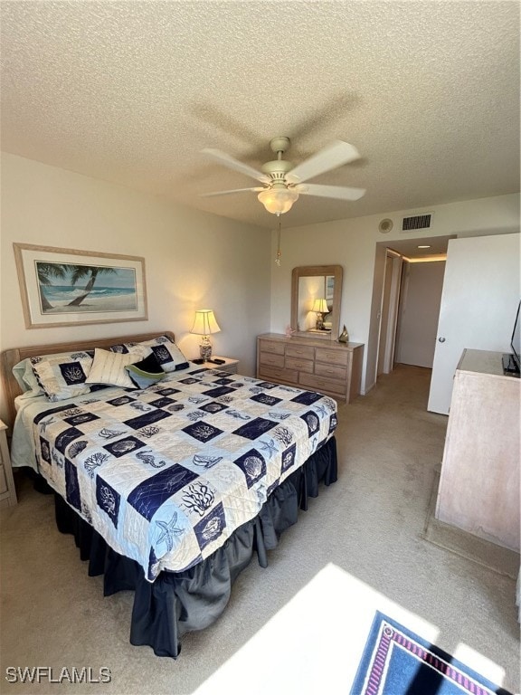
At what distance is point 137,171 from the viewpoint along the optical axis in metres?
2.54

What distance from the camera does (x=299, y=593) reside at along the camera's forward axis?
5.01 ft

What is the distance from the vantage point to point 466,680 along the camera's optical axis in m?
1.18

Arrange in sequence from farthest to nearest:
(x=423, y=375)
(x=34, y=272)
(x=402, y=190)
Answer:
(x=423, y=375), (x=402, y=190), (x=34, y=272)

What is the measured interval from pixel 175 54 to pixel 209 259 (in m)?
2.60

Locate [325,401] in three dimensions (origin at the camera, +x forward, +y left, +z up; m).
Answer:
(2.29, -0.50, -0.42)

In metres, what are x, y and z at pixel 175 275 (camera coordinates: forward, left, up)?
(3.50, 1.02, 0.86)

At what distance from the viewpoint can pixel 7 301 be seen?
2338mm

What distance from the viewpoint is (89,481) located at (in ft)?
4.74

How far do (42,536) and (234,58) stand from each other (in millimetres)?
2841

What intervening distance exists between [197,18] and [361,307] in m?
3.50

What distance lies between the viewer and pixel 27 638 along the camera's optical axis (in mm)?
1321

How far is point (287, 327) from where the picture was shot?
4789mm

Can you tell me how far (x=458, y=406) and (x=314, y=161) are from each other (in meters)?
1.72

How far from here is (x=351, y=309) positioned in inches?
166

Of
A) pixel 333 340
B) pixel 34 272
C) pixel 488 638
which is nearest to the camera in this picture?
pixel 488 638

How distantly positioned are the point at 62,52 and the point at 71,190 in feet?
5.02

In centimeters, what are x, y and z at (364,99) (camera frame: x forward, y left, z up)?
(159, -56, 133)

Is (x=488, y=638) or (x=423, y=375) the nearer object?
(x=488, y=638)

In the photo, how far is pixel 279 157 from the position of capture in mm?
2002

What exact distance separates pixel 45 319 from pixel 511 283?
14.7ft

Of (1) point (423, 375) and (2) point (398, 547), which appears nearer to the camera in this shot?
(2) point (398, 547)
